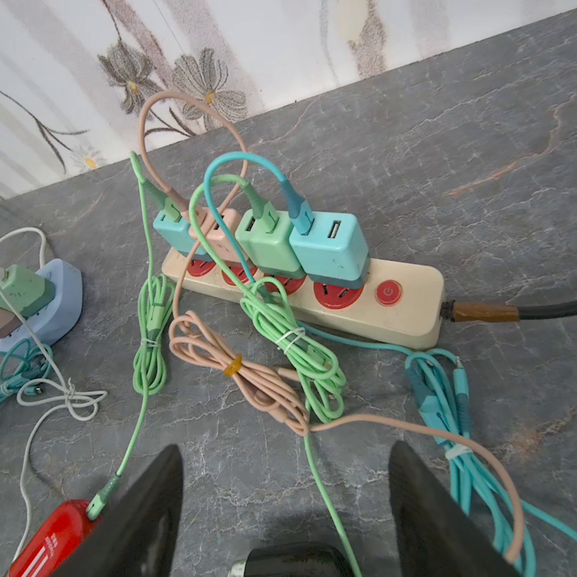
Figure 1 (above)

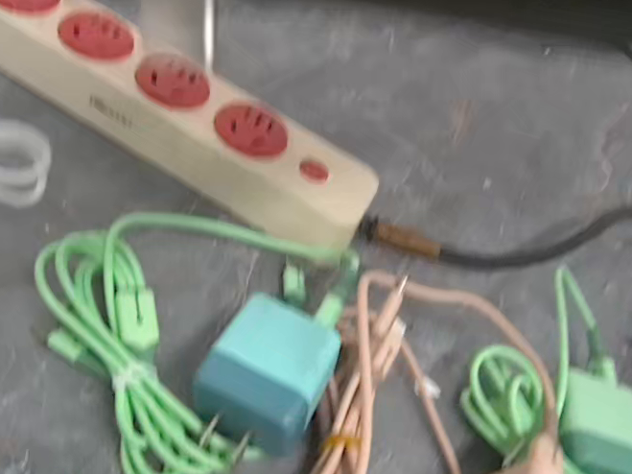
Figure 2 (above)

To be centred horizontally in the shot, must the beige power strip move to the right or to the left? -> Right
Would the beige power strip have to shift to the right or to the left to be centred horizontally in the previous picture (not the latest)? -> Left
